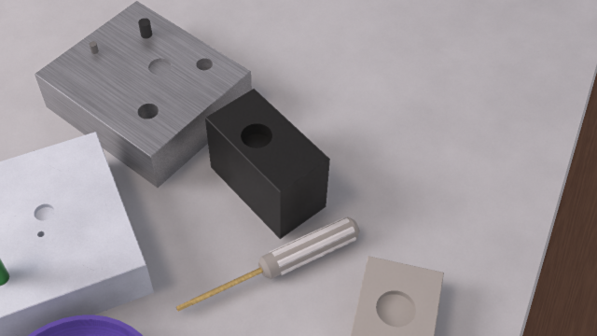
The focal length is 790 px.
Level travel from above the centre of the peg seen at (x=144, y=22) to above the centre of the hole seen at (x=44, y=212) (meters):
0.172 m
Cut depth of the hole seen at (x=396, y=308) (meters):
0.005 m
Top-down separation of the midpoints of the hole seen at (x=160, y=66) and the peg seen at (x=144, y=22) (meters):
0.037 m
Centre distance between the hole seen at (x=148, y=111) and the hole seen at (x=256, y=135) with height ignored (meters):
0.088 m
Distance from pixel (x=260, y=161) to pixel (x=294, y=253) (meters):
0.065 m
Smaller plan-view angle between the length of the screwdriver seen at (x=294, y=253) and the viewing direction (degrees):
60°
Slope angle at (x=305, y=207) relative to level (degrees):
90°
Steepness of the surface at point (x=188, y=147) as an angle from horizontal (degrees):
90°
